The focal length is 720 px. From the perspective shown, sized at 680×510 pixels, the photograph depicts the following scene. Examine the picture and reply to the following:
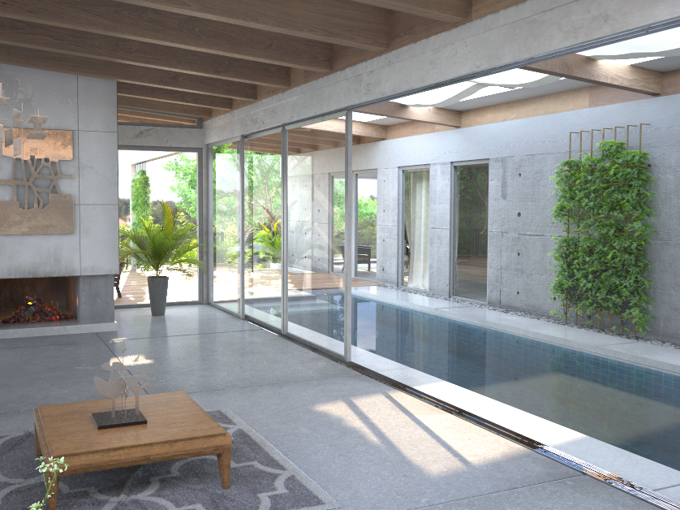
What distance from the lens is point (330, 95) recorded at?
7.75 m

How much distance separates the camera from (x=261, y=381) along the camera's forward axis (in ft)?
23.0

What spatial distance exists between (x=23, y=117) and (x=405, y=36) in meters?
5.32

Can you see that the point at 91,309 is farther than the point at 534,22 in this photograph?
Yes

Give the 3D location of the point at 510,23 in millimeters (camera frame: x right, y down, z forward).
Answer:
(1199, -1637, 5112)

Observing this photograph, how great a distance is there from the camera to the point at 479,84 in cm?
1045

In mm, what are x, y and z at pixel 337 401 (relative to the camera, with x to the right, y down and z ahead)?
(-19, 1281, 6316)

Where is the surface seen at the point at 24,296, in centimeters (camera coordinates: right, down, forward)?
(-491, 64, 1105)

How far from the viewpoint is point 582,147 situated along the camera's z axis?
33.7 ft

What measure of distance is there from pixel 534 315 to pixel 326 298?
14.3 feet

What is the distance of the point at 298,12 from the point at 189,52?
93.6 inches

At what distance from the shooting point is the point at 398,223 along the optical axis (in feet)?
48.6

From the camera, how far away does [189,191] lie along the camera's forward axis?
479 inches

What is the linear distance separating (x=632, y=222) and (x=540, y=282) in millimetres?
1932

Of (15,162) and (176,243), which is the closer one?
(15,162)

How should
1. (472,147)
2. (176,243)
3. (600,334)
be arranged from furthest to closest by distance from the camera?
(472,147) > (176,243) > (600,334)

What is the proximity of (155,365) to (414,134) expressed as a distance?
8.35 m

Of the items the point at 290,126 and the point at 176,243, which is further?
the point at 176,243

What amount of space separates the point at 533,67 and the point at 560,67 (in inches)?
15.6

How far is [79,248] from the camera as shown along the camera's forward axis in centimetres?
940

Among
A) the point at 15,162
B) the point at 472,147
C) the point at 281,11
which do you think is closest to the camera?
the point at 281,11

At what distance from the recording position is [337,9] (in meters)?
6.33

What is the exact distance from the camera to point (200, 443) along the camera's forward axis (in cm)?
422
